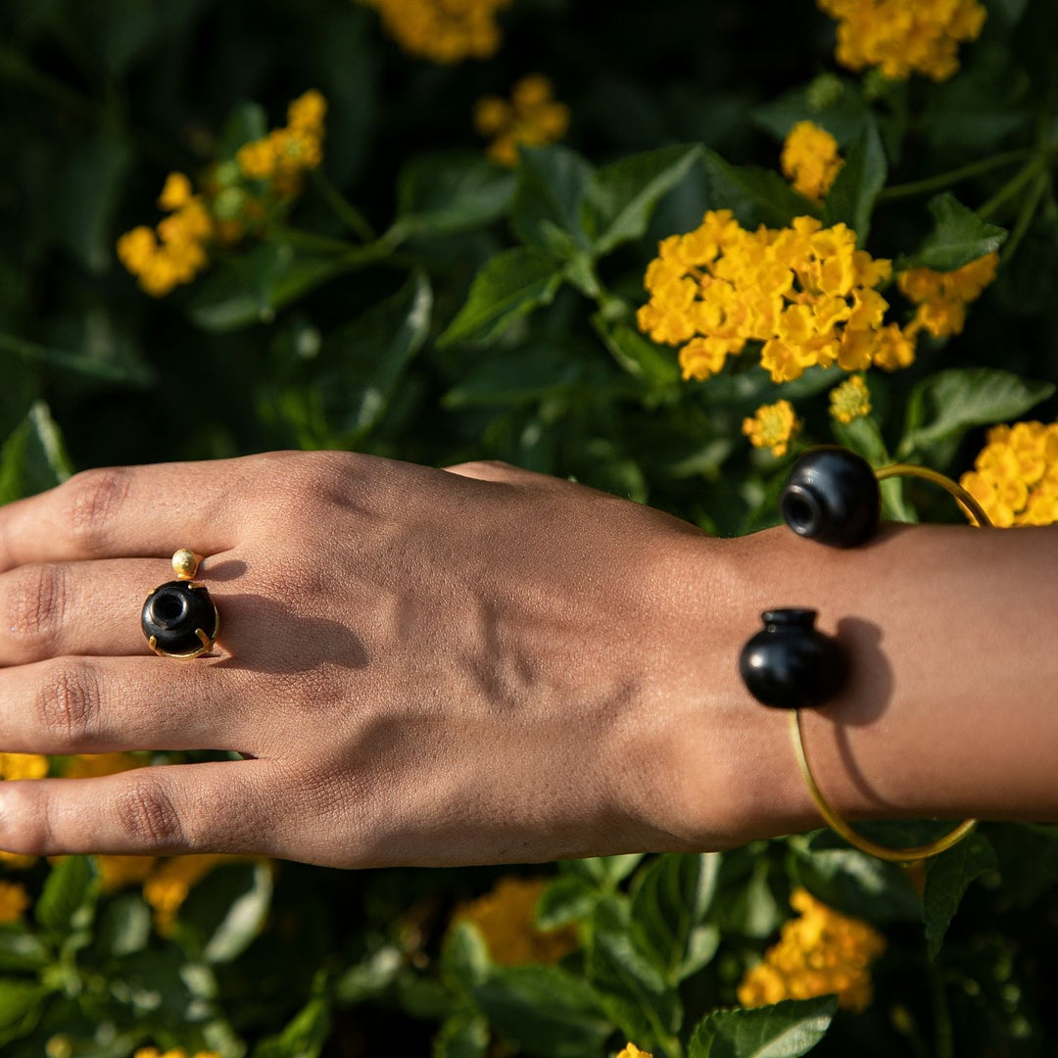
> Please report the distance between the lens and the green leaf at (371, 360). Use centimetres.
45.1
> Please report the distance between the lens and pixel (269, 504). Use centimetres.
35.4
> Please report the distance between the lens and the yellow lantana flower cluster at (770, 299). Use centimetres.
34.7
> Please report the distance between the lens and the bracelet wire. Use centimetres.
30.2
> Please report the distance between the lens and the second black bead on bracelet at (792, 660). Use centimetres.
29.5
